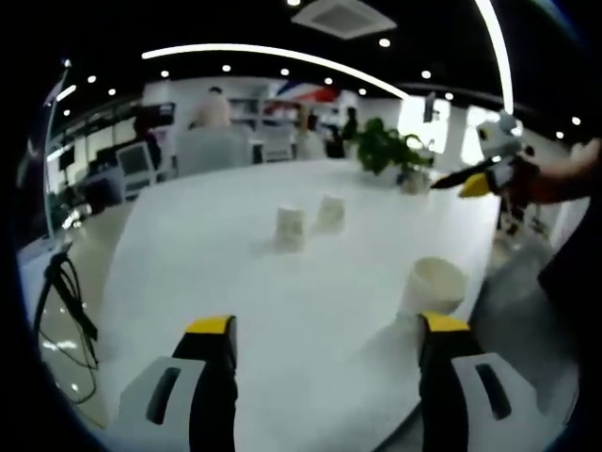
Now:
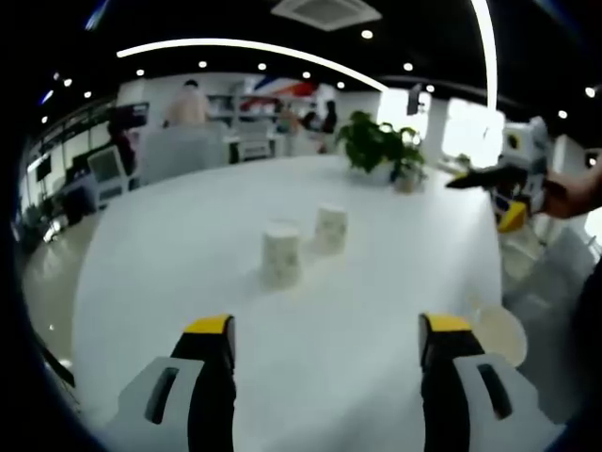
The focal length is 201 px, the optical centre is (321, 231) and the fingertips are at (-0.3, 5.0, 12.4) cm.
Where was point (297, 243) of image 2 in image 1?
[303, 217]
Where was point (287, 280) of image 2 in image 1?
[293, 246]
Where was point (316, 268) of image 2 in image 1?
[317, 241]
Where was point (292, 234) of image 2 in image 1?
[300, 209]
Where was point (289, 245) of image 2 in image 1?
[296, 216]
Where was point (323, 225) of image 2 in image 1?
[324, 210]
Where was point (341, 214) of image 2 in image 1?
[341, 200]
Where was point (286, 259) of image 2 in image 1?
[293, 228]
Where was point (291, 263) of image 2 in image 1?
[297, 232]
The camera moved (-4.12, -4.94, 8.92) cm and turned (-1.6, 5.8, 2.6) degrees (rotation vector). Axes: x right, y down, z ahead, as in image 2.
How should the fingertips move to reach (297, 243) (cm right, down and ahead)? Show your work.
Same point in image 1: (303, 217)
Lens distortion: small
With the camera's turn undone = (303, 217) rotated by (1.6, -5.8, -2.6) degrees = (281, 212)
Parallax in y = 212 - 243 = -31 px
Pixels from centre = 212 - 231 = -19 px
Depth = (focal length · move down - pixels from centre · move ahead) / parallax = (201 · (-4.94) - (-19) · 8.92) / (-31) = (-992.94 - (-169.48)) / (-31) = -823.46 / (-31) = 26.6 cm
Right of the camera = (x - centre x) · depth / focal length = (297 - 321) · 26.6 / 201 = -3.2 cm
Down from the camera = (y - centre y) · depth / focal length = (243 - 231) · 26.6 / 201 = 1.6 cm
Offset = (right, down, depth) - fingertips = (-3.2, 1.6, 26.6) - (-0.3, 5.0, 12.4) = (-2.9, -3.4, 14.2) cm
Would the fingertips close on that exact spot? no
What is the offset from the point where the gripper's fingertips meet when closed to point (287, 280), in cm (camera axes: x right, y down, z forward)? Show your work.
Same point in image 1: (293, 246)
Lens distortion: small
With the camera's turn undone = (293, 246) rotated by (1.6, -5.8, -2.6) degrees = (273, 242)
Parallax in y = 242 - 280 = -38 px
Pixels from centre = 242 - 231 = 11 px
Depth = (focal length · move down - pixels from centre · move ahead) / parallax = (201 · (-4.94) - 11 · 8.92) / (-38) = (-992.94 - 98.12) / (-38) = -1091.06 / (-38) = 28.7 cm
Right of the camera ≈ -5.1 cm
Down from the camera ≈ 7.1 cm
Offset = (right, down, depth) - fingertips = (-5.1, 7.1, 28.7) - (-0.3, 5.0, 12.4) = (-4.8, 2.1, 16.3) cm
Would the fingertips close on that exact spot? no
